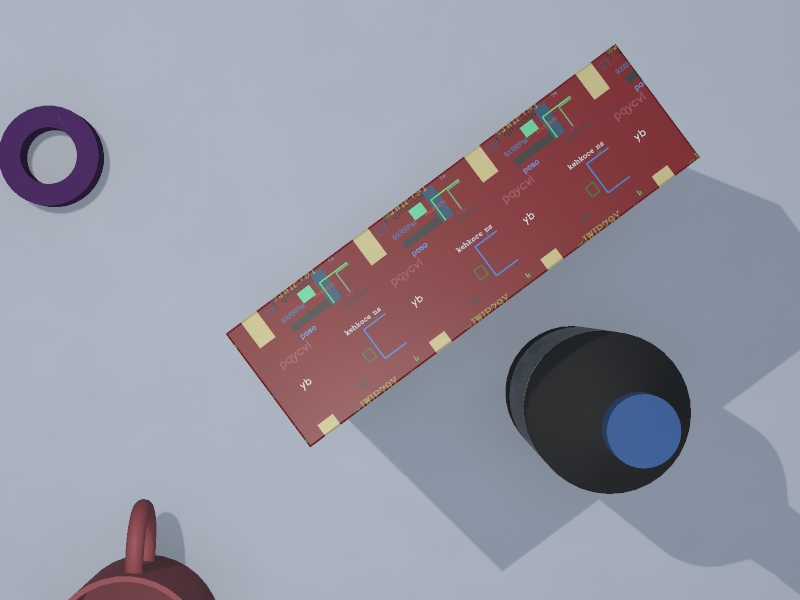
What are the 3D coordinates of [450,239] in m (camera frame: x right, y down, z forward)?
(0.021, -0.025, 0.730)

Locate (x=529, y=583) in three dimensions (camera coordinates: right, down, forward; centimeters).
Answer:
(7.4, 16.3, 101.2)

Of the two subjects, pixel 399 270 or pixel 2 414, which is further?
pixel 2 414

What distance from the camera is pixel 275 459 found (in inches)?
39.83

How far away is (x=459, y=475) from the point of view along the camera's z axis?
3.319 ft

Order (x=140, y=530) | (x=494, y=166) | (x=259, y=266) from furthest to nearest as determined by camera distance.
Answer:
(x=259, y=266)
(x=140, y=530)
(x=494, y=166)

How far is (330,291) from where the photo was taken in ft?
2.40

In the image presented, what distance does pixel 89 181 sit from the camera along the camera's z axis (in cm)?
99.3

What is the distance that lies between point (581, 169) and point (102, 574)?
0.39 meters

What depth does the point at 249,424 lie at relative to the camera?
1.01 meters

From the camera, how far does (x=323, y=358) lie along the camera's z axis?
730 mm

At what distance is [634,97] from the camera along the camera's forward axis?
730 millimetres

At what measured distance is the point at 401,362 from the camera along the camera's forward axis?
730 mm

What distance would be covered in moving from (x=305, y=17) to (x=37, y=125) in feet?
0.54

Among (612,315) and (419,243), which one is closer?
(419,243)

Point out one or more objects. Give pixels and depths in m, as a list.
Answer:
- box [462, 245]: 0.730 m
- mug [144, 569]: 0.959 m

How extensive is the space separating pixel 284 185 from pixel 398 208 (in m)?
0.29

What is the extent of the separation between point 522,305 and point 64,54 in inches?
11.80
